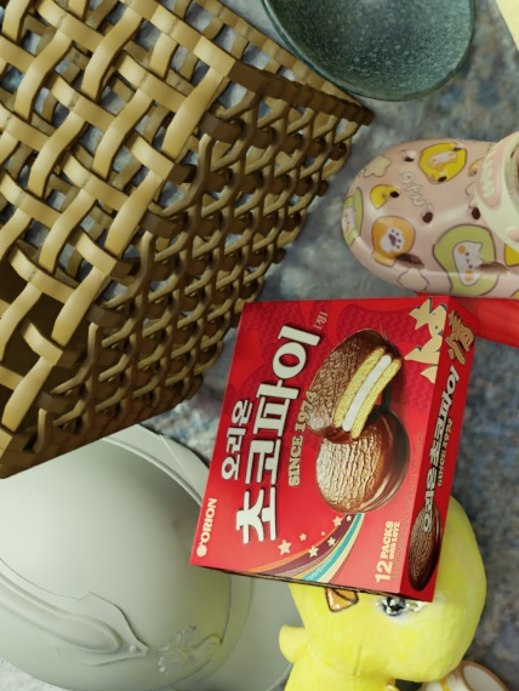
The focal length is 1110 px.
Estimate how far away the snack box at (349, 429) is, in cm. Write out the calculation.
Opposite edges: (359, 298), (312, 584)
Actual size ≈ 15.7 cm
Size in the image = √((359 − 312)² + (584 − 298)²) = 290 px
Distance from the camera = focal length × actual size ÷ size in the image = 1110 × 15.7 ÷ 290 = 60.1 cm
